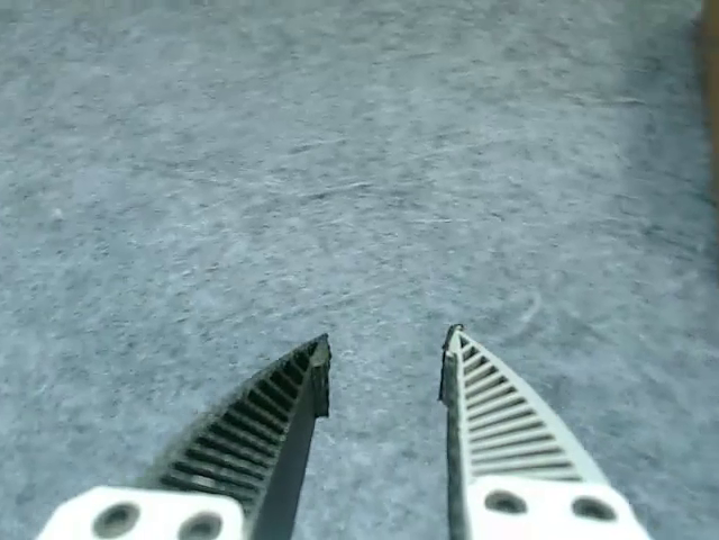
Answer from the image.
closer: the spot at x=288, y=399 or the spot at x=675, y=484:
spot at x=288, y=399
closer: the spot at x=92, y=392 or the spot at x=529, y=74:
spot at x=92, y=392
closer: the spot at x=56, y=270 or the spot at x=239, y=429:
spot at x=239, y=429
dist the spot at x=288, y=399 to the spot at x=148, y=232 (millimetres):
130
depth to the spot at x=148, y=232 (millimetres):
207
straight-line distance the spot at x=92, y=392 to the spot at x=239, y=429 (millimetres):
110
